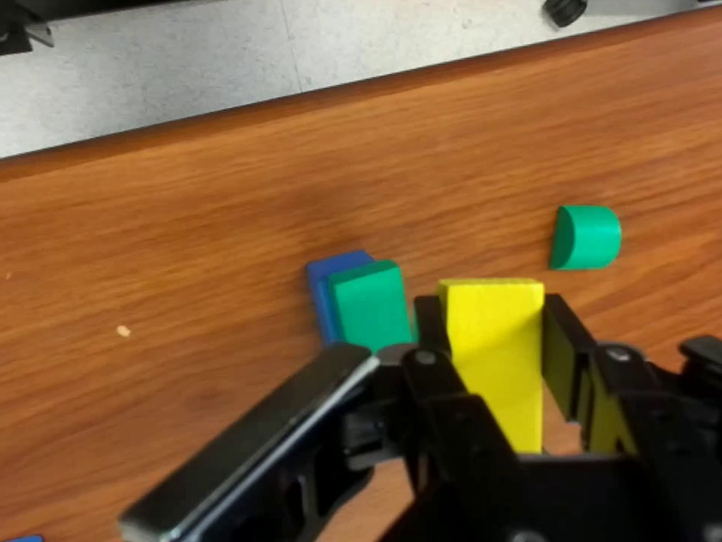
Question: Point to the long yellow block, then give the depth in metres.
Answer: (496,369), 0.156 metres

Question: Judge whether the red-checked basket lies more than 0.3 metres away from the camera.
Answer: No red-checked basket in view

